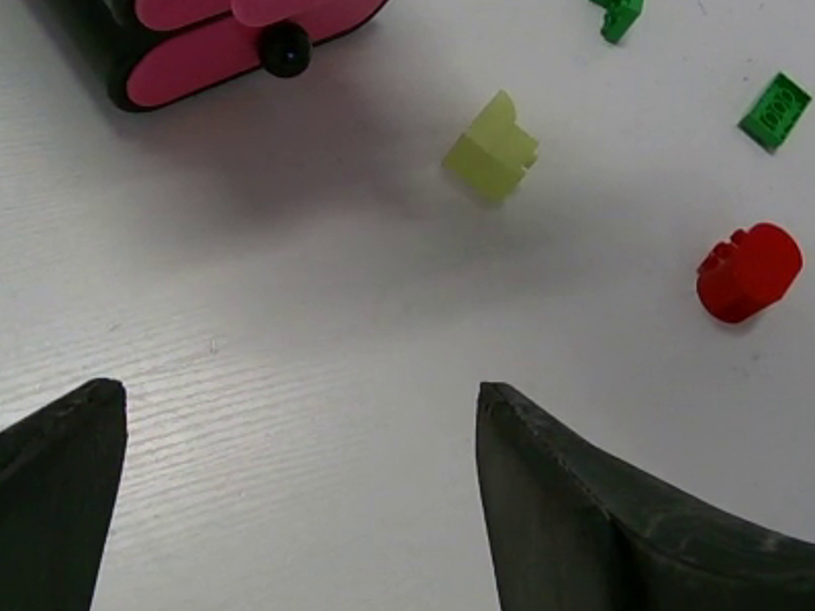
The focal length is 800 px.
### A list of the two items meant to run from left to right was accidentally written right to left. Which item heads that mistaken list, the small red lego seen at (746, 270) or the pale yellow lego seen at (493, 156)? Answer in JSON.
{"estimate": "the small red lego"}

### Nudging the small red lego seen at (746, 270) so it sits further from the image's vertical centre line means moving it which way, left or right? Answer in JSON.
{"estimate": "right"}

